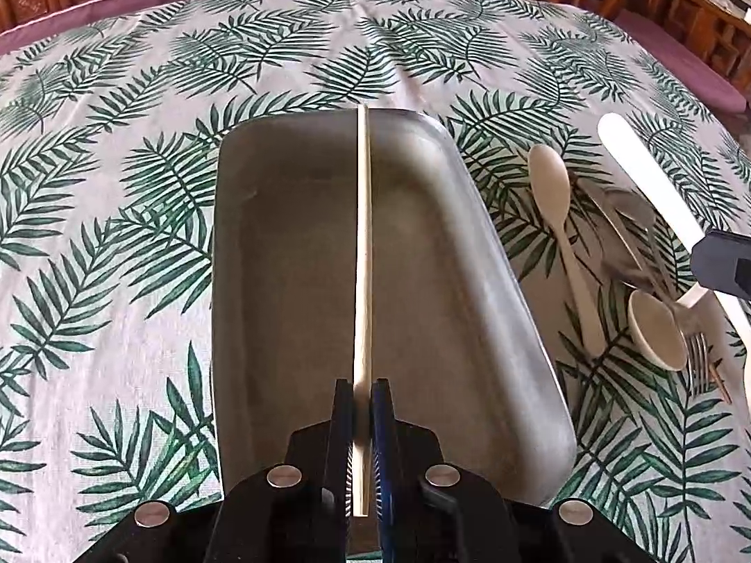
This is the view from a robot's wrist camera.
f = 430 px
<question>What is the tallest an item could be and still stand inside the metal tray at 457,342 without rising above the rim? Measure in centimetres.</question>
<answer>Around 5.1 cm</answer>
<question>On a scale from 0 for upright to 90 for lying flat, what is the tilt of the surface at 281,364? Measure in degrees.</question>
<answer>Around 89°</answer>
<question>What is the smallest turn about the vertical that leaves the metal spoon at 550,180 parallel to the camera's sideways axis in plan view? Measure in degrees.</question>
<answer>Around 90°</answer>
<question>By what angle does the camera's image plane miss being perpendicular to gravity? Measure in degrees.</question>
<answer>Around 34°</answer>
